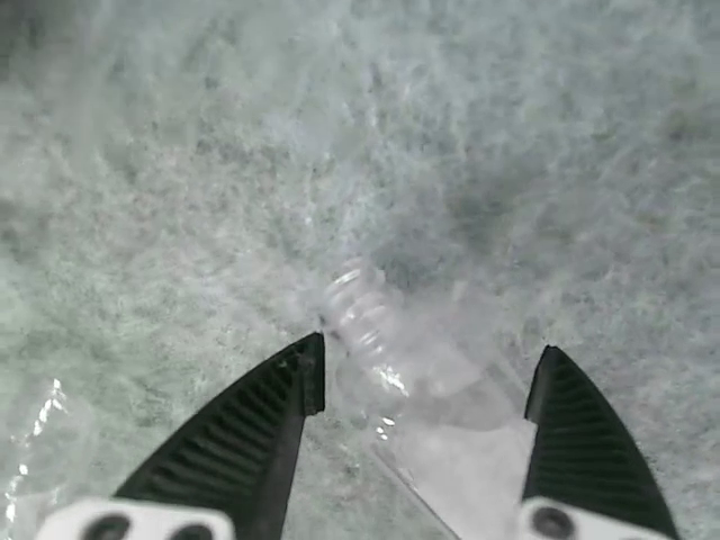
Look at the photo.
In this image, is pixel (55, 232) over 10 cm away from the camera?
Yes
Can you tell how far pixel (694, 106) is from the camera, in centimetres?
11.1 cm from the camera.
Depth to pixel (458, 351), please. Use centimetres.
Approximately 14.8 cm.
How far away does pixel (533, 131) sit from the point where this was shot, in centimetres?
11.6 cm from the camera.
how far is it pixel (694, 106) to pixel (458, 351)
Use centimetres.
Roughly 8.3 cm.
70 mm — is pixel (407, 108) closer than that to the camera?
No
